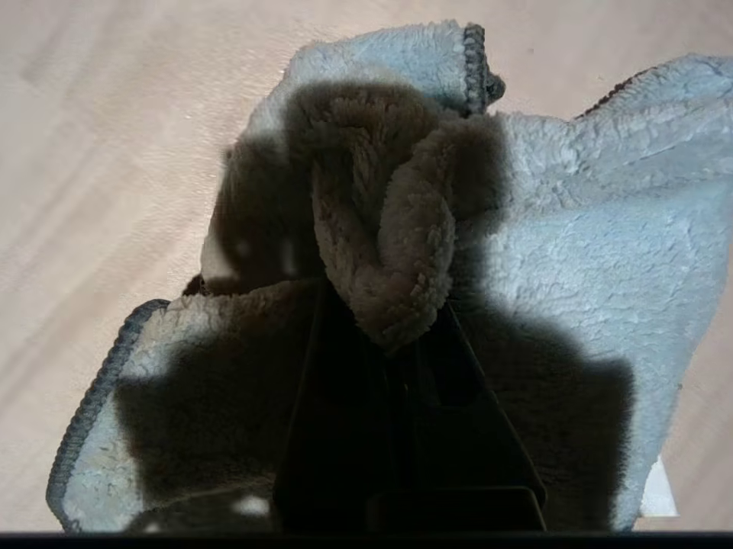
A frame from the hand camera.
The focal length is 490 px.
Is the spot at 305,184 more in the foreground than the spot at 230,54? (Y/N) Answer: Y
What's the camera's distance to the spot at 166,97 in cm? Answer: about 14.7 centimeters
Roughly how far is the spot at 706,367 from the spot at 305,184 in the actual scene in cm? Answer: about 14.5 centimeters
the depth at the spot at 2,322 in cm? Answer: about 15.1 centimeters
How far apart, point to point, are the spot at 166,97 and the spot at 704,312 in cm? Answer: about 16.8 centimeters
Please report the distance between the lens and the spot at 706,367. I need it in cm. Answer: about 16.8 centimeters
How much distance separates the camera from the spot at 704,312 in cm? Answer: about 14.3 centimeters
